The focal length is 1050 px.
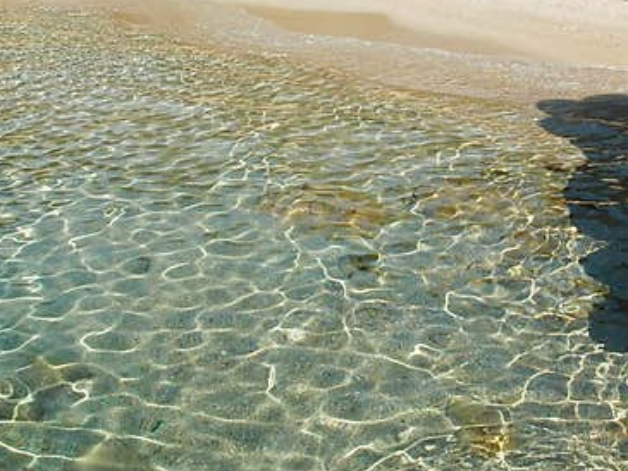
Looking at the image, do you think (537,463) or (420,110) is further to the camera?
(420,110)

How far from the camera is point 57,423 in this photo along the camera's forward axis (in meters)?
6.83

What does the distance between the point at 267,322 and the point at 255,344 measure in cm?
34

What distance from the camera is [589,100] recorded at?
44.2 feet

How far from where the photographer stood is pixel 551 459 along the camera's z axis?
6.29m

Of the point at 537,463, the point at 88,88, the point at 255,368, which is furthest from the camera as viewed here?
the point at 88,88

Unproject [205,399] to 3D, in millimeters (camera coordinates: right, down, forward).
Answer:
(-714, 1089, 7063)

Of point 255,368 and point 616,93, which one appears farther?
point 616,93

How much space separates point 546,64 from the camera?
15.3 meters

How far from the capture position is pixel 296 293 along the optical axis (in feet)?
27.8

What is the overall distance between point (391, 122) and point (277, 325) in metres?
5.36

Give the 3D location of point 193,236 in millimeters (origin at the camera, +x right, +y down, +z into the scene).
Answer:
(-1082, 5, 9596)

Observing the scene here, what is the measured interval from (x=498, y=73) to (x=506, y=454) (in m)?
9.51

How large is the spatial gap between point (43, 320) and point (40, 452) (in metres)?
1.78

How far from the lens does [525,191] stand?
10.5m

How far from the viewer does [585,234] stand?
9.47 m

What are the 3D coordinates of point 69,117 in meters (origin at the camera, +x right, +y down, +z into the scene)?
(-3.08, -1.50, 13.49)

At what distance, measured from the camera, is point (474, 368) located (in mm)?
7349

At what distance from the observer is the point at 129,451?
654 cm

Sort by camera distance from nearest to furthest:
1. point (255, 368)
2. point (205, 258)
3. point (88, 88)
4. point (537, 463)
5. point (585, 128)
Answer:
point (537, 463) → point (255, 368) → point (205, 258) → point (585, 128) → point (88, 88)

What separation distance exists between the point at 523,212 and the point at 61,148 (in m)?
5.42

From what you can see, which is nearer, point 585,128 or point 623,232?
point 623,232

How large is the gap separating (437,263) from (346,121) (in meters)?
4.39
